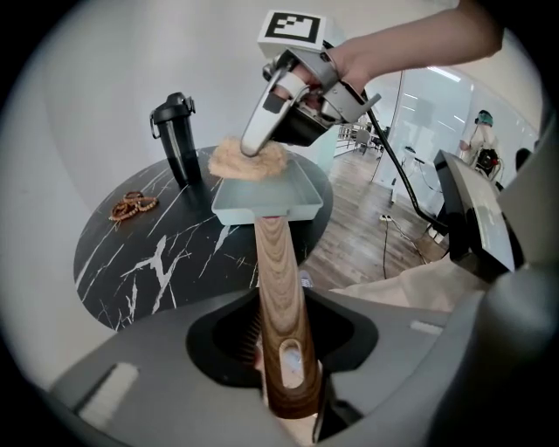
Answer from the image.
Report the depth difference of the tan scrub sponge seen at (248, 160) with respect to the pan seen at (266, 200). -0.094 m
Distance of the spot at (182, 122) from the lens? 0.206 m
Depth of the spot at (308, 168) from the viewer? 0.376 m
